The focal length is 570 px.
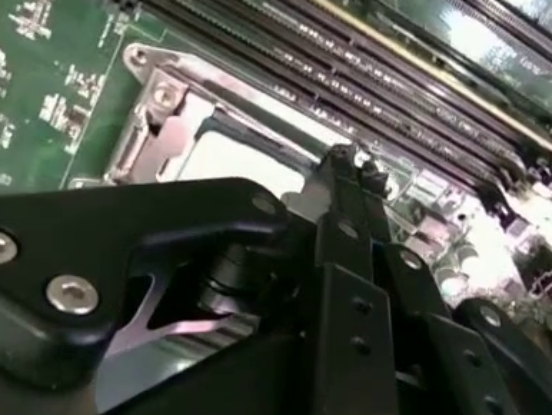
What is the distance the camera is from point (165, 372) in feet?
0.808

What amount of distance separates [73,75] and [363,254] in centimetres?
12.1

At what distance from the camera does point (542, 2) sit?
6.50 inches

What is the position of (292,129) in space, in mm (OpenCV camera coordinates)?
(6, -26, 189)

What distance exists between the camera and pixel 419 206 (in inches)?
8.12

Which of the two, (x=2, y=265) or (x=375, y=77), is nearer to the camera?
(x=2, y=265)

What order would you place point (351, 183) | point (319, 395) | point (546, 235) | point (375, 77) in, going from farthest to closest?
point (546, 235) > point (375, 77) > point (351, 183) > point (319, 395)

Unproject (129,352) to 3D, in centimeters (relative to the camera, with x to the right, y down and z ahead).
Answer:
(-6.3, 6.2, 24.4)

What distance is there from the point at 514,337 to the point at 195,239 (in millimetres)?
66

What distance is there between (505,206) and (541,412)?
0.106 meters

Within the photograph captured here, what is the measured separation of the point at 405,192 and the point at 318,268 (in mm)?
114

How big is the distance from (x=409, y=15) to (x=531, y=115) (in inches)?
2.06

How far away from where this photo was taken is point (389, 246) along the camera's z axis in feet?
0.407

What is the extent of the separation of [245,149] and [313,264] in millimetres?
91

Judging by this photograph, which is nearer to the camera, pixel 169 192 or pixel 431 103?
pixel 169 192

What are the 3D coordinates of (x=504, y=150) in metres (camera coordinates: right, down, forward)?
(0.077, -0.019, 0.188)

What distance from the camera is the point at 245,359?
0.259 feet

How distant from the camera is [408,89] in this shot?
0.591 ft

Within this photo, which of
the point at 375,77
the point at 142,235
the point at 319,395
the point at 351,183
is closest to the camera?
the point at 319,395

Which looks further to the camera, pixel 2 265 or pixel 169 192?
pixel 169 192

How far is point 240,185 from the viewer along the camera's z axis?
0.115 meters

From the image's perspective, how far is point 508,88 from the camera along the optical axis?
179mm

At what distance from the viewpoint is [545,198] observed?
18.2 centimetres
